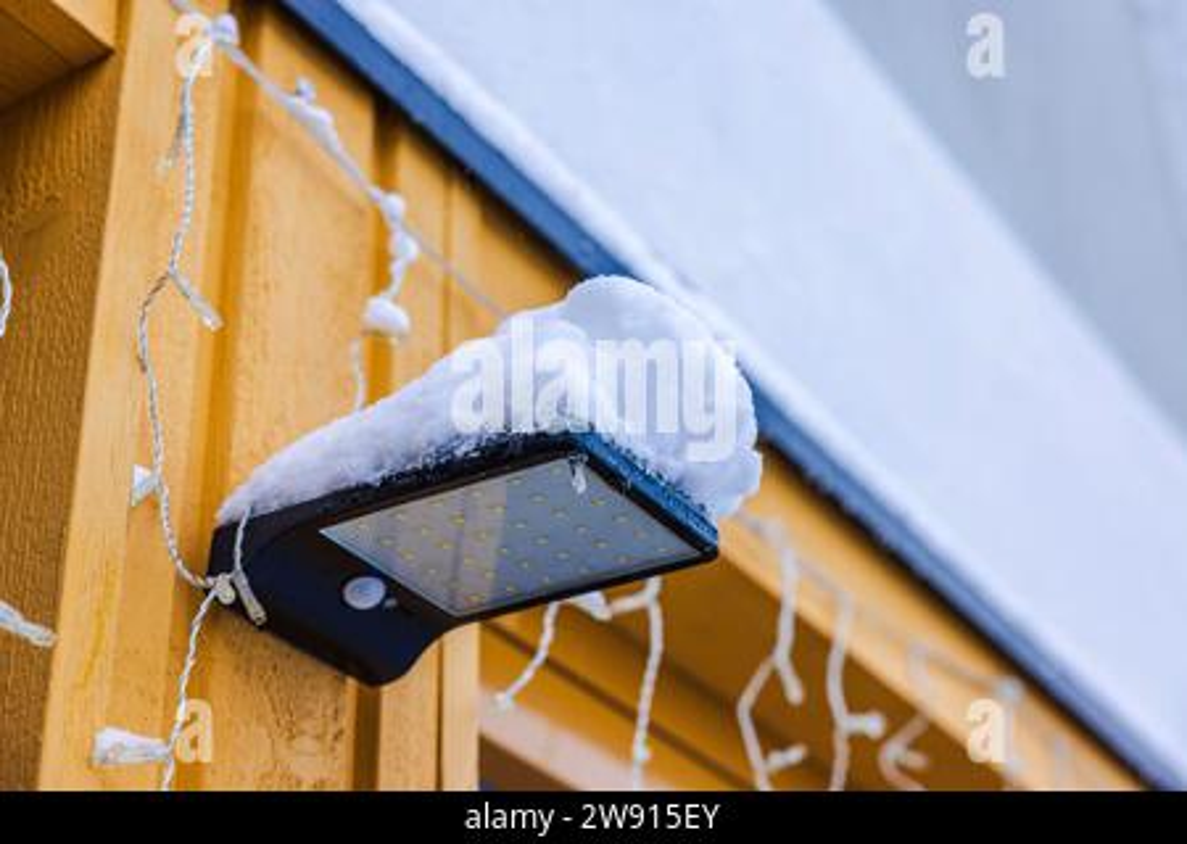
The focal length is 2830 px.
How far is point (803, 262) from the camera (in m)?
1.633
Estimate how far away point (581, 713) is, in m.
1.547
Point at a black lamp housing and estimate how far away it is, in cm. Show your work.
Position in the image: (462, 544)
Endpoints: (209, 571), (689, 502)
Apparent size = √((689 − 209)² + (571 − 502)²) = 485 px
Actual size ≈ 18.9 cm
Distance from the camera = focal length × actual size / apparent size = 2830 × 18.9 / 485 = 110.3 cm
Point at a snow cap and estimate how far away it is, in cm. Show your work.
Position in the image: (547, 389)
Endpoints: (220, 510), (742, 378)
Apparent size = √((742 − 220)² + (510 − 378)²) = 538 px
Actual size ≈ 20.1 cm
Distance from the camera = focal length × actual size / apparent size = 2830 × 20.1 / 538 = 105.7 cm
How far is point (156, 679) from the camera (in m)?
1.102
